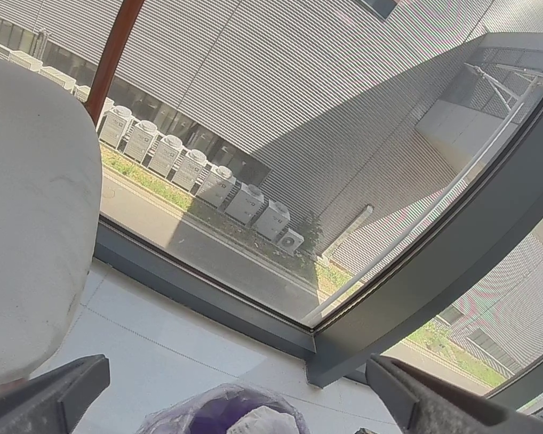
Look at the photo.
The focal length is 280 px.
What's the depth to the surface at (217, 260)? Roughly 72.7 cm
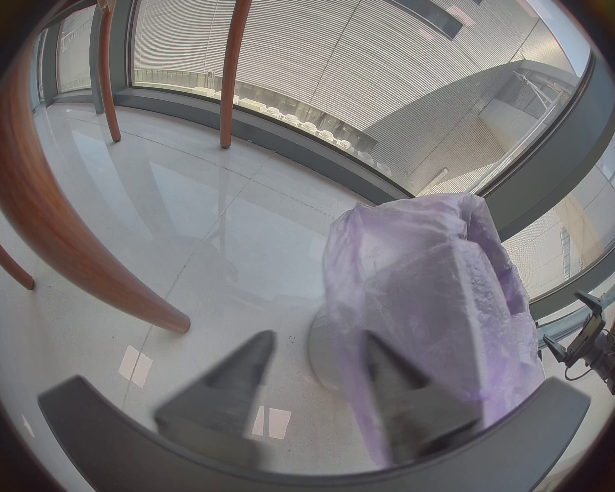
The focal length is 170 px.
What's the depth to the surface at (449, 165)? Roughly 39.3 cm
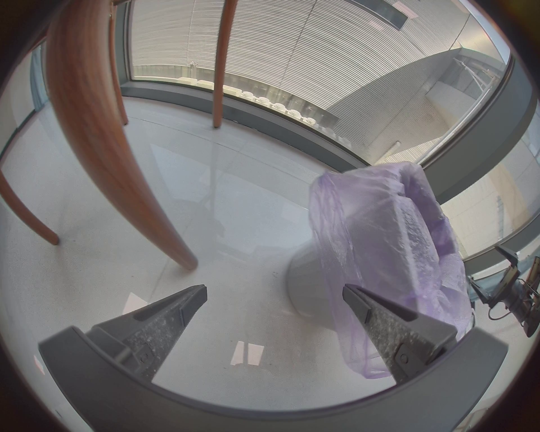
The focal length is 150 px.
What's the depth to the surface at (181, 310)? Roughly 6.3 cm
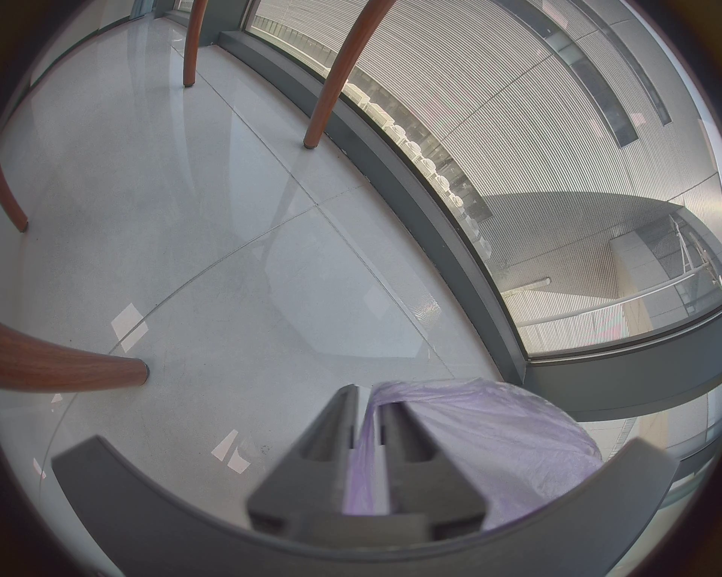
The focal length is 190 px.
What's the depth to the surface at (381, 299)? Roughly 29.6 cm
